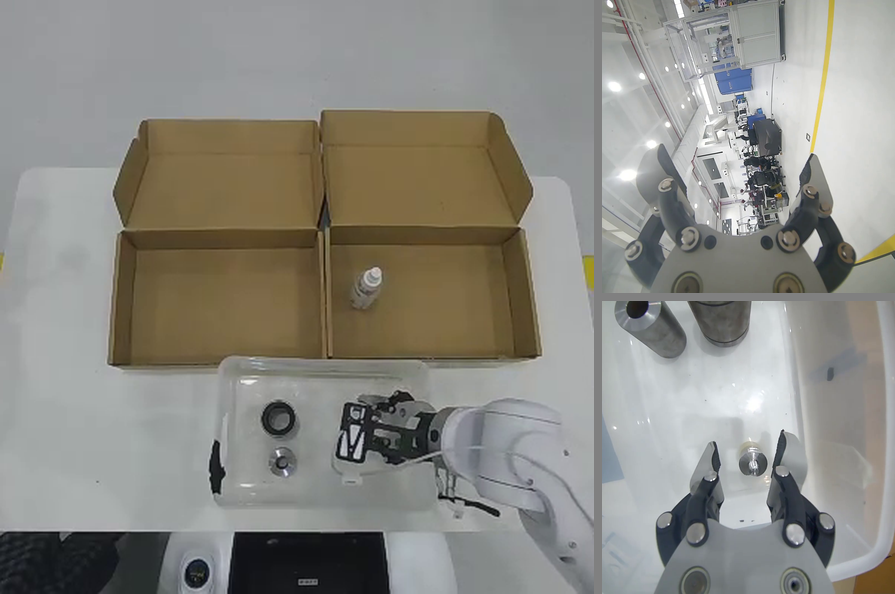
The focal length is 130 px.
Is the spot at pixel [703, 423] further away from the camera than the wider grooved steel cylinder located at [723, 320]? Answer yes or no. Yes.
Estimate how far from the lens the spot at pixel [638, 354] is. Roughly is fine. Spell it out. Thirteen centimetres.
Given the translucent white plastic bin located at [886, 434] and the dark hollow steel cylinder located at [651, 332], return the one closer to the camera. The translucent white plastic bin.
Which one's further back, the spot at pixel [820, 421] or the spot at pixel [800, 506]? The spot at pixel [820, 421].
Quick one: depth of the spot at pixel [709, 367]? Roughly is fine. Spell it out. Fourteen centimetres.
Guess how far the spot at pixel [763, 441] is from the lens. Roughly is fine. Spell it out. Sixteen centimetres.
Is the gap between the camera and the spot at pixel [652, 487] smaller than 10 centimetres? Answer yes or no. No.
What's the straight distance from the translucent white plastic bin located at [886, 434] over to the wider grooved steel cylinder located at [723, 320]? Roughly is fine. Spell it out. Thirteen centimetres.
